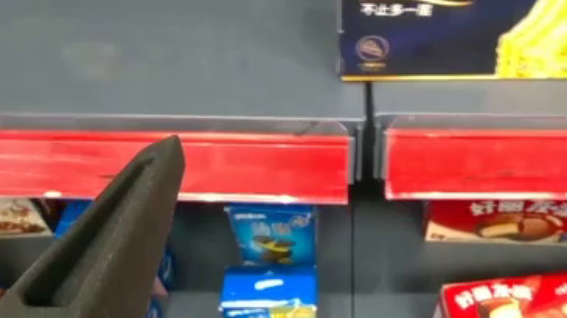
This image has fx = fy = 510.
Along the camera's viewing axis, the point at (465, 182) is 27.7 cm out.
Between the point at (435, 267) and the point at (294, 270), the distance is 22.1 cm.
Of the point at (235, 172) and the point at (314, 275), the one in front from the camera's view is the point at (235, 172).
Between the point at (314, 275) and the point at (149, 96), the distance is 29.6 cm.
